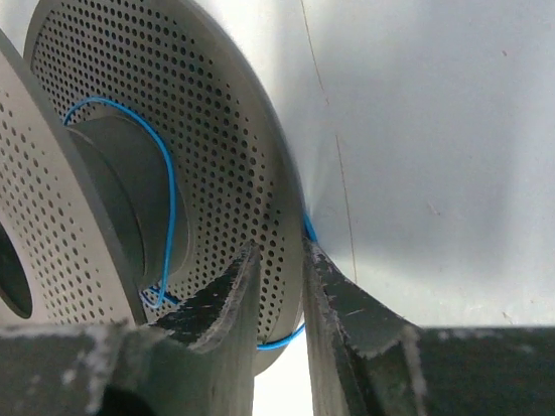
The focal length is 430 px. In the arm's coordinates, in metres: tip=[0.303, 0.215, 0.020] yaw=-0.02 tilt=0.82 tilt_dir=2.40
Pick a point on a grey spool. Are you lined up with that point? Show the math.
Grey spool: at (126, 43)
Spot straight below the gripper: (289, 245)
Offset right in the image ≈ -0.077 m
Offset up in the image ≈ 0.066 m
Image right, in the arm's axes = (cos(yaw), sin(yaw)) = (cos(-0.02), sin(-0.02)) = (1.000, -0.020)
Image up, in the arm's axes = (-sin(yaw), cos(yaw)) = (0.020, 1.000)
Move = offset right × image right + offset up × image up = -0.077 × (1.000, -0.020) + 0.066 × (0.020, 1.000) = (-0.076, 0.068) m
Target = tip + move = (0.303, 0.215) + (-0.076, 0.068) = (0.227, 0.283) m
Distance to move = √((-0.076)² + 0.068²) = 0.102 m
Lined up (within 0.02 m)? 0.102 ≥ 0.02, so no
